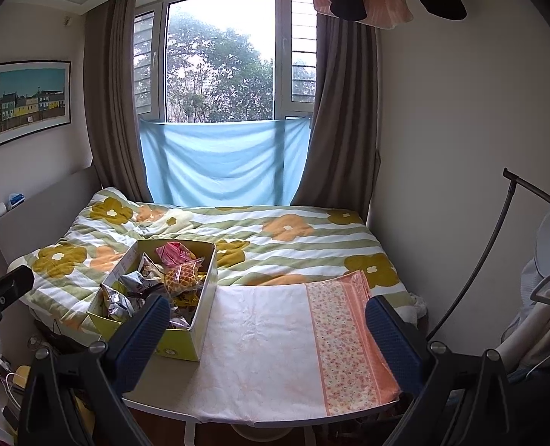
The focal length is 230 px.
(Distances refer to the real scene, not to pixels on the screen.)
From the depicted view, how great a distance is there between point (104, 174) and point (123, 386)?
1.811 metres

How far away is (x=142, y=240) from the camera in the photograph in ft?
1.851

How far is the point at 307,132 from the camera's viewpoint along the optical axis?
1560 millimetres

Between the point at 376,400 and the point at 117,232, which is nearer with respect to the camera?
the point at 376,400

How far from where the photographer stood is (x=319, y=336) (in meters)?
0.459

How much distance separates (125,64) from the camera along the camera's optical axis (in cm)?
112.5

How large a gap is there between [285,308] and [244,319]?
0.103 metres

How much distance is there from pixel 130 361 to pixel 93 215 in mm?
1404

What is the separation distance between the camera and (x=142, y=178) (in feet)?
4.805

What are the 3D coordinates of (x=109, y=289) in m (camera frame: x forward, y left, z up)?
(0.380, 0.345, -0.138)

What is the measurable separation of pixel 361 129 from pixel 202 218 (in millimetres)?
1157

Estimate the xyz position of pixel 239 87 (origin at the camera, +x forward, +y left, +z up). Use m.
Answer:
(1.461, 0.244, 0.984)

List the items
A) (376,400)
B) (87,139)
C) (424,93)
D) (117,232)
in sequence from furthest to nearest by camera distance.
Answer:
1. (87,139)
2. (117,232)
3. (424,93)
4. (376,400)

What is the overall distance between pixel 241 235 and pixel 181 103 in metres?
1.139

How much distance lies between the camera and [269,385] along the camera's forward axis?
354 mm

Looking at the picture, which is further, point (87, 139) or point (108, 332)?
point (87, 139)

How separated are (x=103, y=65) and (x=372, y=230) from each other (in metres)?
2.366

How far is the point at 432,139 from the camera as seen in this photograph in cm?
80.0

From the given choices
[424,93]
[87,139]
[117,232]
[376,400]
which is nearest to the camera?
[376,400]

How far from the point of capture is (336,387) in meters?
0.342

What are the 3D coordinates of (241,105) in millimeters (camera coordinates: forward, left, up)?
(1514, 235, 851)

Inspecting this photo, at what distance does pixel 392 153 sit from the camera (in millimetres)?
1205

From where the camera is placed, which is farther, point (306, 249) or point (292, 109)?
point (292, 109)
